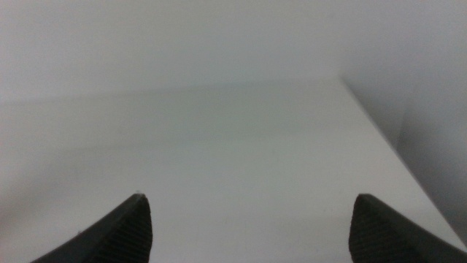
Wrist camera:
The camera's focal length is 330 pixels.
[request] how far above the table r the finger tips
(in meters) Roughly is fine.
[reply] The tips are 0.17 meters up.
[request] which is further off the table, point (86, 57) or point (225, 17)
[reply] Point (225, 17) is higher.
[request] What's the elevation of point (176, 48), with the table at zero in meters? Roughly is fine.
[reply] Its height is 0.07 meters.
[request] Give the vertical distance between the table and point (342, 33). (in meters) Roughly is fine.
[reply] It's 0.08 meters up.
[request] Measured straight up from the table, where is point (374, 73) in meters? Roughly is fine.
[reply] Its height is 0.00 meters.
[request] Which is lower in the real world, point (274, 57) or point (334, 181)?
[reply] It's point (334, 181).
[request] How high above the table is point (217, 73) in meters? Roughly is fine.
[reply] Its height is 0.02 meters.
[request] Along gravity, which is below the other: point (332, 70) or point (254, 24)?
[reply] Point (332, 70) is lower.
